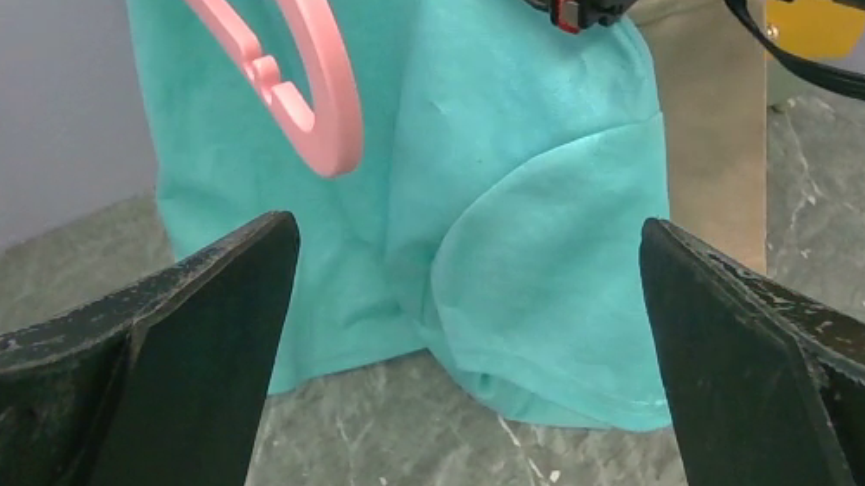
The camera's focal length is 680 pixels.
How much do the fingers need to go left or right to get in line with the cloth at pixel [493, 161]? Right 6mm.
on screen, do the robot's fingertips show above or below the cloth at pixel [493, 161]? Below.
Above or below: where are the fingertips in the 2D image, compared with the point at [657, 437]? Above.
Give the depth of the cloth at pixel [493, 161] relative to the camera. 295mm.
